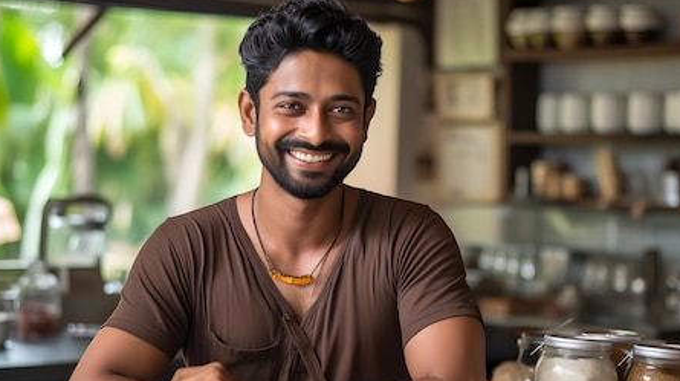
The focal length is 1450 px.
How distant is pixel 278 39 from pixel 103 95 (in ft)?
40.7

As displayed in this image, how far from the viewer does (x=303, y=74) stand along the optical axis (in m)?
2.86

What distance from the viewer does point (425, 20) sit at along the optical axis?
24.7 ft

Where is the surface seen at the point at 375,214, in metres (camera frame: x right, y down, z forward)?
(0.07, 0.05, 3.02)

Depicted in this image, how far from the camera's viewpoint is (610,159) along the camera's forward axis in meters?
6.47

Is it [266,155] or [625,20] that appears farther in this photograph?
[625,20]

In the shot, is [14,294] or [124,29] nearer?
[14,294]

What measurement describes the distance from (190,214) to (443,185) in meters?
4.42

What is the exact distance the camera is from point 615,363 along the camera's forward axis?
2937 mm

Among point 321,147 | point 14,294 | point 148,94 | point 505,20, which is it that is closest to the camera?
point 321,147

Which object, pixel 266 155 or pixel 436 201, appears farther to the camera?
pixel 436 201

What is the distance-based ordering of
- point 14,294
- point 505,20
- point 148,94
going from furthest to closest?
1. point 148,94
2. point 505,20
3. point 14,294

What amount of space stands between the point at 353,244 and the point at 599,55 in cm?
366

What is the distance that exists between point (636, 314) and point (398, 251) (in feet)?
11.3

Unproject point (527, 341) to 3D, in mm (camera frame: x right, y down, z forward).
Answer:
(423, 341, 3267)

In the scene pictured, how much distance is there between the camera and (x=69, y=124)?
49.8ft

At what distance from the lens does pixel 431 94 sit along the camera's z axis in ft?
24.7

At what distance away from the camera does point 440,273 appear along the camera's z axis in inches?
114

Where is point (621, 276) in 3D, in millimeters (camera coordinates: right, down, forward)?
(1234, 376, 6369)

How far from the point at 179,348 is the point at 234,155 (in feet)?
44.8

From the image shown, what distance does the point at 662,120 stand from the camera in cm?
627

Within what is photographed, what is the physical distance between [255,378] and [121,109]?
12420 mm

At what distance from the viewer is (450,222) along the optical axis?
7.33m
